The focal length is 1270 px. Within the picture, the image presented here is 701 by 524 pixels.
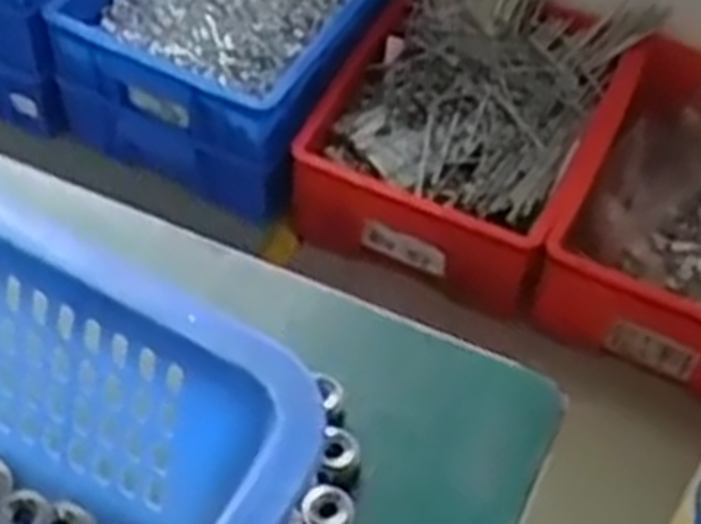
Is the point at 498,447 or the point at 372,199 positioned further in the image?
the point at 372,199

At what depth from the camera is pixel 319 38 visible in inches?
64.37

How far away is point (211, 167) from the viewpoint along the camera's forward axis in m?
1.57

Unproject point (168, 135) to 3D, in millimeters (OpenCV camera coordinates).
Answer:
(-231, -162, 1626)

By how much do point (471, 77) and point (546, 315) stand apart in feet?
1.06

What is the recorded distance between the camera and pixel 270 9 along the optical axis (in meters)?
1.65

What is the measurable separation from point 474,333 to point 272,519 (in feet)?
4.27

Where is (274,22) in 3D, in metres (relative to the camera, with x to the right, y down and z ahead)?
(-0.097, -0.308, 1.633)

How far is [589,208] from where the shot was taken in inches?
62.74

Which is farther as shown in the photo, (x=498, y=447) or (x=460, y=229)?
(x=460, y=229)

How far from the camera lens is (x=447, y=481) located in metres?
0.51

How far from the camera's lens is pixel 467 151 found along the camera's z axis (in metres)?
1.53

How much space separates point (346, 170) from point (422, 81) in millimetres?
208

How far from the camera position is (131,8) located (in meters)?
1.65

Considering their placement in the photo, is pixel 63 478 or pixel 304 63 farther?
pixel 304 63

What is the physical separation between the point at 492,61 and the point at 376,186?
28.3 centimetres

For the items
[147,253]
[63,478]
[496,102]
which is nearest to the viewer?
[63,478]

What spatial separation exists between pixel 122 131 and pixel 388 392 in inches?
46.87

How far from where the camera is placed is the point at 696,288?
1534mm

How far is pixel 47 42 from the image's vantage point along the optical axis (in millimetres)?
1594

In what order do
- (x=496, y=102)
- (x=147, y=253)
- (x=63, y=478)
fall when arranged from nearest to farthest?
(x=63, y=478) < (x=147, y=253) < (x=496, y=102)

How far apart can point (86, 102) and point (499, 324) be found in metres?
0.60

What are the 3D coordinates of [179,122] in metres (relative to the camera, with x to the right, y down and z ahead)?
(-0.212, -0.174, 1.586)
